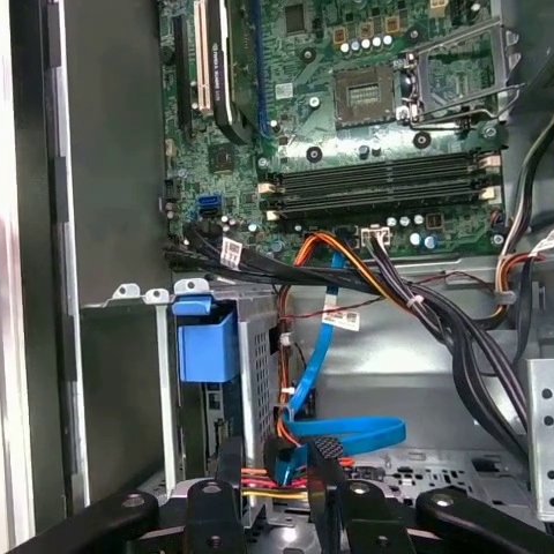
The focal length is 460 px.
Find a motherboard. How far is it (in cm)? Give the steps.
Pixel: (341, 118)
Edge pixels: (165, 130), (503, 130)
Size in the image = 503 − 165 = 338 px
Real size ≈ 24.8 cm
Distance from the camera = focal length × real size / size in the image = 460 × 24.8 / 338 = 33.8 cm
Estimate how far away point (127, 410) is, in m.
0.29
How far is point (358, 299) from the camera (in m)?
0.29
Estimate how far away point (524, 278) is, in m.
0.24
